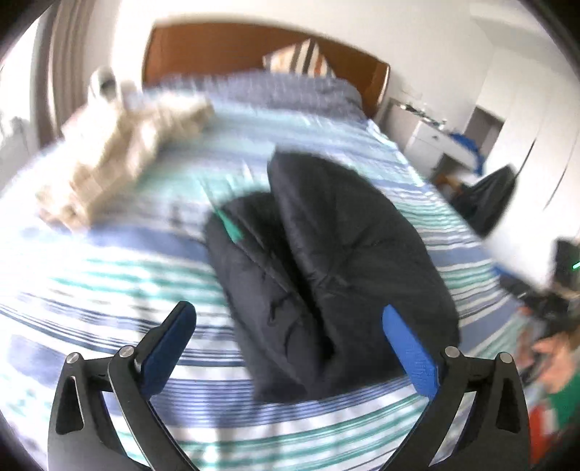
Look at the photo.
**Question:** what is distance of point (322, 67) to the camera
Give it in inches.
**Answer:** ~48.0in

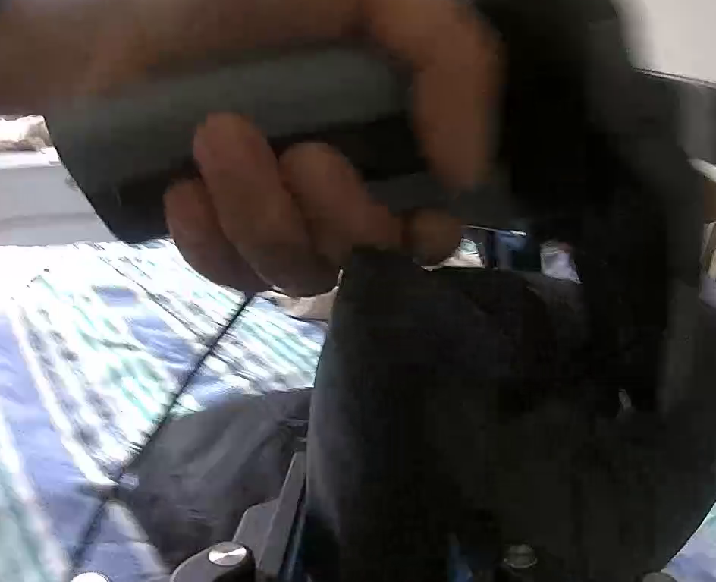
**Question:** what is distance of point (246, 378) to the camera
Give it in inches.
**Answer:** ~20.7in

